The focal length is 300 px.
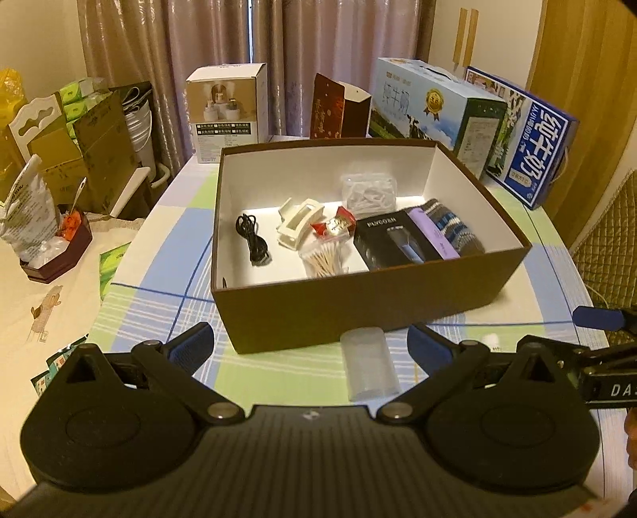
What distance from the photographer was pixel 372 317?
29.7 centimetres

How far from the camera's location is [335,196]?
477 mm

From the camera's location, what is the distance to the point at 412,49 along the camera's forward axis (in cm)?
107.7

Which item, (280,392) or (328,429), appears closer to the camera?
(328,429)

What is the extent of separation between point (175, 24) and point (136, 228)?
102.7cm

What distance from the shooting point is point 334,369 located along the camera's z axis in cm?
30.3

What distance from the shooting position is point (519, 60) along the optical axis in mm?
472

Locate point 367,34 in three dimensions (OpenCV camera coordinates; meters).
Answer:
(0.256, -0.988, 1.063)

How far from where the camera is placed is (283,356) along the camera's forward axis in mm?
311

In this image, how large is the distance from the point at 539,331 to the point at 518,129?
0.414 meters

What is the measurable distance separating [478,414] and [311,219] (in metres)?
0.385

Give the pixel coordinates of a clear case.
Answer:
(370,367)

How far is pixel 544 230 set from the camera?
0.469 meters

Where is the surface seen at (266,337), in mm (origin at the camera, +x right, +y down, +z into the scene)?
(-45, 85, 288)

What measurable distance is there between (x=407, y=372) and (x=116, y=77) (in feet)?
6.278

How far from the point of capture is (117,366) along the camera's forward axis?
7.7 centimetres

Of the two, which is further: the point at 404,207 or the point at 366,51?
the point at 366,51

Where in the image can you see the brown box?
(358, 303)

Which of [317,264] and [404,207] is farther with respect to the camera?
[404,207]
